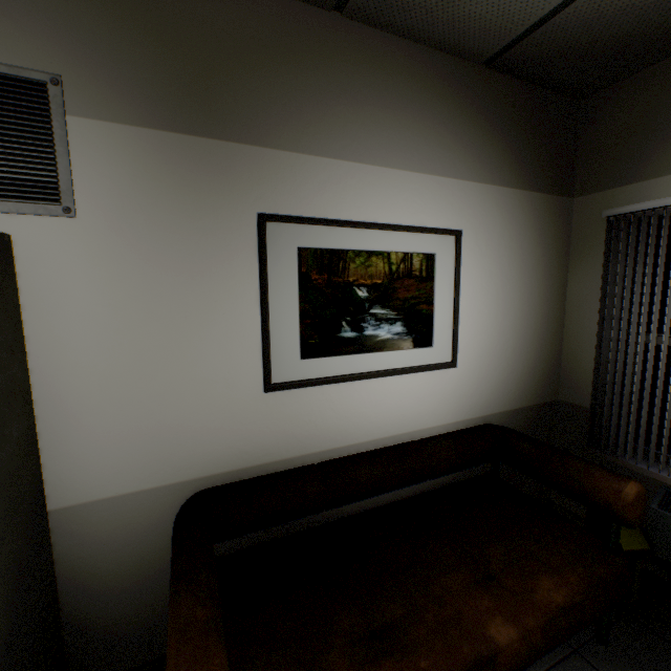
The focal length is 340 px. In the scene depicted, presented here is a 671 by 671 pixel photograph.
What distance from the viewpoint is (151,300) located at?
1495 mm

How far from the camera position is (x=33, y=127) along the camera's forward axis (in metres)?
1.26

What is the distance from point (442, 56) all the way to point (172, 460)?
8.76ft

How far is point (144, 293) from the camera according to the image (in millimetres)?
1480

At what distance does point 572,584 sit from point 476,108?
2.65 m

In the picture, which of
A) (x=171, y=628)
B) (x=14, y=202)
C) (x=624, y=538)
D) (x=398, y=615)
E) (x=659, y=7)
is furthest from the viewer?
(x=624, y=538)

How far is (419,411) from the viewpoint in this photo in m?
2.20

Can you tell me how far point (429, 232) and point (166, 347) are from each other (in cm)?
159

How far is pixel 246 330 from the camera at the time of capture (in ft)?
5.52

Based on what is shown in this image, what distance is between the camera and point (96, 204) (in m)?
1.38

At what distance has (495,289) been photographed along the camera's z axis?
2.36 metres

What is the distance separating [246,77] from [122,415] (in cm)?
165

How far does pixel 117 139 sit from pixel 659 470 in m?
3.49

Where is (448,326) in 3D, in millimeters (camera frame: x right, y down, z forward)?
(740, -59, 2203)

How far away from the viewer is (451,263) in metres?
2.15

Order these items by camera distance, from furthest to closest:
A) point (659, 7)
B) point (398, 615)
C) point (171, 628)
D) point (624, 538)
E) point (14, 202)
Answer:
point (624, 538) > point (659, 7) > point (398, 615) > point (14, 202) > point (171, 628)

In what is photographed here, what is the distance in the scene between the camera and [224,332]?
1640 mm

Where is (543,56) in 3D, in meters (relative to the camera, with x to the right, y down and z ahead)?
(1.24, -1.67, 2.00)

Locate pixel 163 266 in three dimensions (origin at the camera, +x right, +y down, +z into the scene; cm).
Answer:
(-77, -31, 150)

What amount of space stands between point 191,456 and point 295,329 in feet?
2.64

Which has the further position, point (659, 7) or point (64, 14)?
point (659, 7)

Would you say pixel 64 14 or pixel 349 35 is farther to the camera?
pixel 349 35

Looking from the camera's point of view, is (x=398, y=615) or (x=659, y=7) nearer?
(x=398, y=615)
